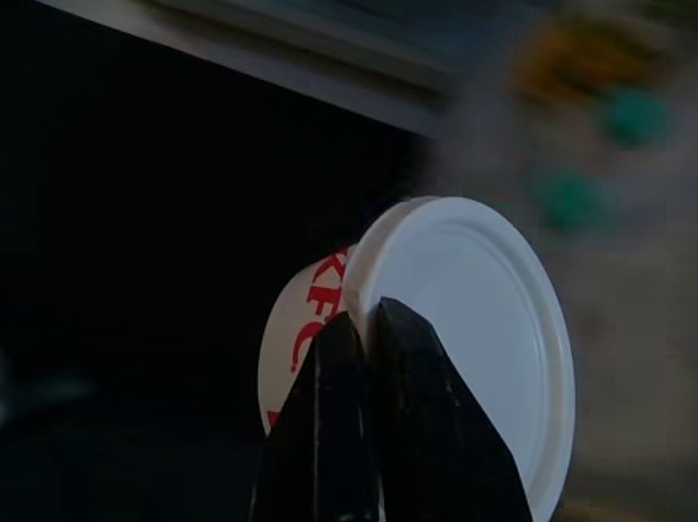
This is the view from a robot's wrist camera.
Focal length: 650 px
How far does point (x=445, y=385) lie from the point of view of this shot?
Depth: 8.1 centimeters.
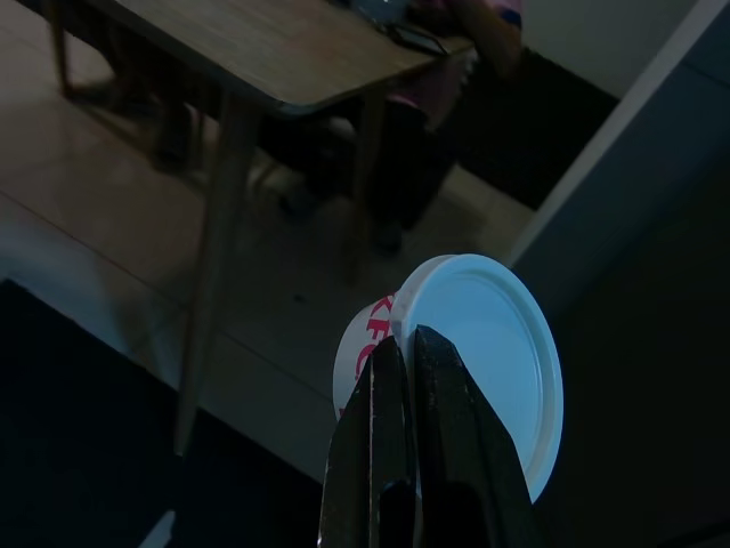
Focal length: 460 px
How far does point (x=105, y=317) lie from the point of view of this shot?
Depth: 100.0 centimeters.
